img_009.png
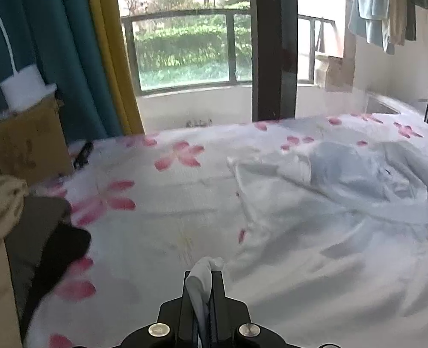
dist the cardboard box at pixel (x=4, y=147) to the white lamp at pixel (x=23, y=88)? 6.5 inches.
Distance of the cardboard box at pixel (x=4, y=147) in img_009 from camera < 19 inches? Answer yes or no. Yes.
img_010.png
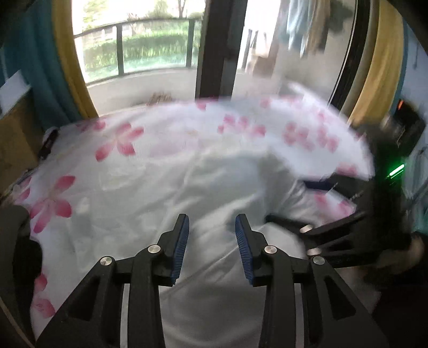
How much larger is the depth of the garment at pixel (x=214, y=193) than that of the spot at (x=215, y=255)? 1.8 inches.
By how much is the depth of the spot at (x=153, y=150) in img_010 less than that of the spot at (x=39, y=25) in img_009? 4.0 inches.
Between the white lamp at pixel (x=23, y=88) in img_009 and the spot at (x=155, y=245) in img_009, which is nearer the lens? The spot at (x=155, y=245) in img_009.
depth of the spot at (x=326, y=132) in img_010 14.7 inches.
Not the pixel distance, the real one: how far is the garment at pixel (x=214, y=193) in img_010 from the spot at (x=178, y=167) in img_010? 3.3 inches.
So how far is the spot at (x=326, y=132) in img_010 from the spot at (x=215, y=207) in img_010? 16.4 inches.
